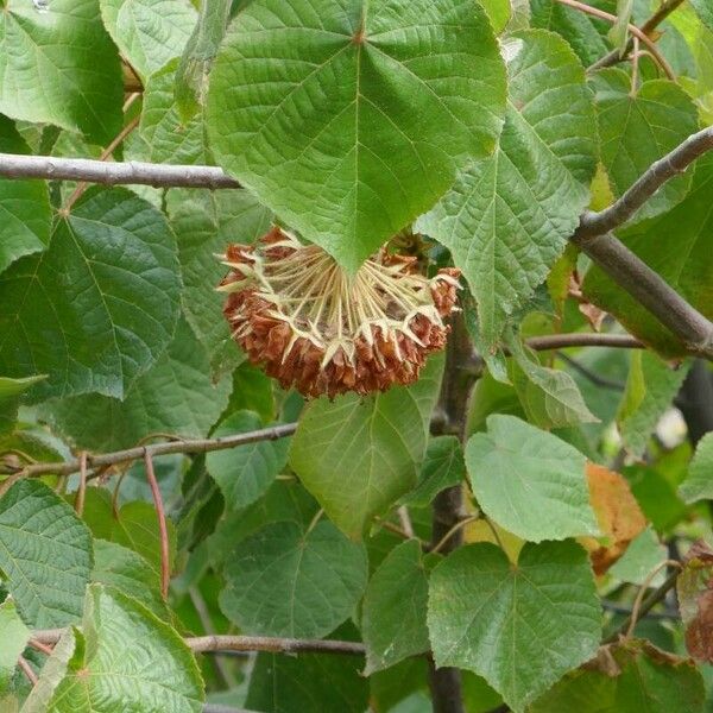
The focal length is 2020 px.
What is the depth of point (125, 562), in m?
1.068
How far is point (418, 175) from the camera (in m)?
0.916
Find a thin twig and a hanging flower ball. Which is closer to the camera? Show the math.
Thin twig: pixel (241, 643), depth ≈ 108.1 cm
Hanging flower ball: pixel (334, 315), depth ≈ 98.1 cm
Depths: 98.1 < 108.1
Closer: hanging flower ball
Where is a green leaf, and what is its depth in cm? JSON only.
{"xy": [523, 182], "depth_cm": 102.0}
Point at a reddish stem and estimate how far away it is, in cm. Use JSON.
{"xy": [161, 524], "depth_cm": 110.6}
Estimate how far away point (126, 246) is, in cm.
110.3
